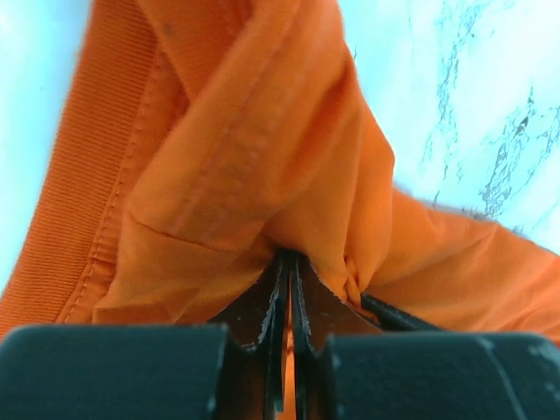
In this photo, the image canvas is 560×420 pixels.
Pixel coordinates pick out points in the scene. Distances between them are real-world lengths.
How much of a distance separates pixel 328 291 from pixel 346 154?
0.152ft

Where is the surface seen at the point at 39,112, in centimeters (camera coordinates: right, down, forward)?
(-5.8, -2.3, 9.4)

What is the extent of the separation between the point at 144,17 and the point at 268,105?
0.120ft

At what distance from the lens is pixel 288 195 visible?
11.8 centimetres

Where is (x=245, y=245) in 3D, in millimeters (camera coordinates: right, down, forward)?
(-11, 11, 124)

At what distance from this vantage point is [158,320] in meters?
0.126

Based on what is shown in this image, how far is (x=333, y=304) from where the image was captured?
0.298 ft

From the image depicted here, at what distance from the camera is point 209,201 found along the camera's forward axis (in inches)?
4.30

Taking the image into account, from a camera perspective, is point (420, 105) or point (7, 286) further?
point (420, 105)

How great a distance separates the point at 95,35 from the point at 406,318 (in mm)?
152

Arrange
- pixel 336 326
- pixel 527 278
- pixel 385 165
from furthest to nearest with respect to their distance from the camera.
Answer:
pixel 527 278
pixel 385 165
pixel 336 326

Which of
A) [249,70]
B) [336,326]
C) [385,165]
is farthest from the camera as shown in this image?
[385,165]

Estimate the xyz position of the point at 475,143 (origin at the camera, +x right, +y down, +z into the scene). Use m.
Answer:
(0.090, -0.031, 0.175)

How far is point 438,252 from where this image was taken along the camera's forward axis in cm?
18.7

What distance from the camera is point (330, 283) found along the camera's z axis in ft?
0.496

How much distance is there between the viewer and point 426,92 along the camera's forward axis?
147 millimetres

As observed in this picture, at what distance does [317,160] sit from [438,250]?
0.101 m

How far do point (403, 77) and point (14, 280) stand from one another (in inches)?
5.52

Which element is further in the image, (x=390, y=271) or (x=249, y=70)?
(x=390, y=271)

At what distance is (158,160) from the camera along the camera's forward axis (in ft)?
0.339

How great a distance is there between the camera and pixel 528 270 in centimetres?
24.5

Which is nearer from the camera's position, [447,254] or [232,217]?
[232,217]

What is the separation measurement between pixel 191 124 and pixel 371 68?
67mm
